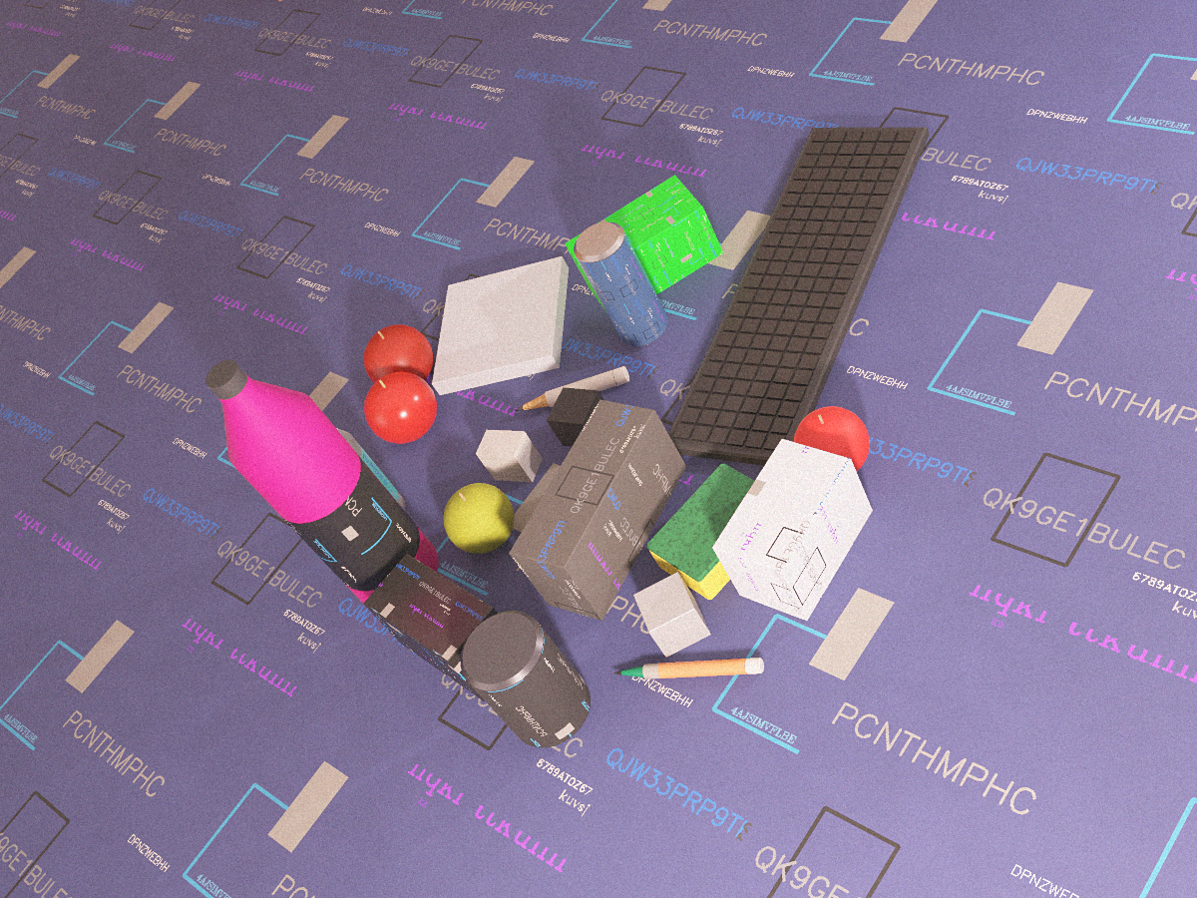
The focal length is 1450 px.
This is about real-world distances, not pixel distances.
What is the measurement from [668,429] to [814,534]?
0.259 meters

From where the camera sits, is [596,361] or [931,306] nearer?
[931,306]

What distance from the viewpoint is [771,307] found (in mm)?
1421

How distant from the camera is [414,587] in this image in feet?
4.256

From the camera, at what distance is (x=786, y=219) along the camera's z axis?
4.893 ft

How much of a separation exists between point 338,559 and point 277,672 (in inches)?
6.13

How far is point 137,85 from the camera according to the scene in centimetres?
226.6

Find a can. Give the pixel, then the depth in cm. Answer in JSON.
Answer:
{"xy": [526, 678], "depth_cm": 115.2}

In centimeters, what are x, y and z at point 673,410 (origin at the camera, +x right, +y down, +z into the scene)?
(7.3, -3.7, 141.1)

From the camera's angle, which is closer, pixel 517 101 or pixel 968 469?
pixel 968 469

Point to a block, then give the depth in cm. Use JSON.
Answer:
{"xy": [509, 455], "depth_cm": 139.5}

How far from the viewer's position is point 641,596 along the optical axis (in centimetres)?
123.4

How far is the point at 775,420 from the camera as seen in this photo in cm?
133.1

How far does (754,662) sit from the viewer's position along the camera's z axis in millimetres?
1188

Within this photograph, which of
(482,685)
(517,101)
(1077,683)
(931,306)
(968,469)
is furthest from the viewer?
(517,101)

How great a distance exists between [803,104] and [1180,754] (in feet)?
2.839

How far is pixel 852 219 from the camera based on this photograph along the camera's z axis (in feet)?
4.768

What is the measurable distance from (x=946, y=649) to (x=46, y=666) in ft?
3.098

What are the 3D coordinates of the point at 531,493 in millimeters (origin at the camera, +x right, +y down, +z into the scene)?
(-66, 43, 1416)
